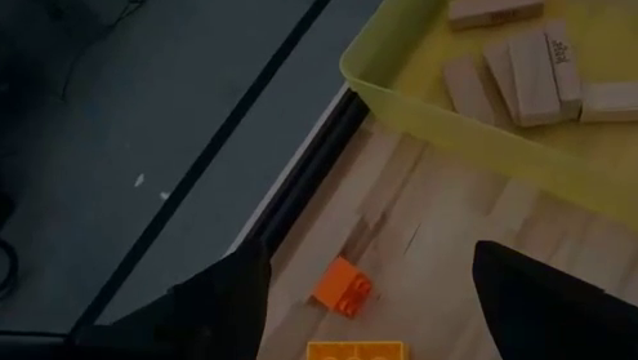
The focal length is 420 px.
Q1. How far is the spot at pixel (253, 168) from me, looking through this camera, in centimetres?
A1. 154

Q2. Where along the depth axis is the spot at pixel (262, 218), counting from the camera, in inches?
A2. 13

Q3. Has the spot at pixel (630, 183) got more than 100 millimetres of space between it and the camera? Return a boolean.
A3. True

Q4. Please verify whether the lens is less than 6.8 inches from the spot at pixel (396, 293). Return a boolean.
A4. False

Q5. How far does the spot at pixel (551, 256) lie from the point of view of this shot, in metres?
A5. 0.26

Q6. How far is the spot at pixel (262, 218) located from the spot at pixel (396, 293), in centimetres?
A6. 12

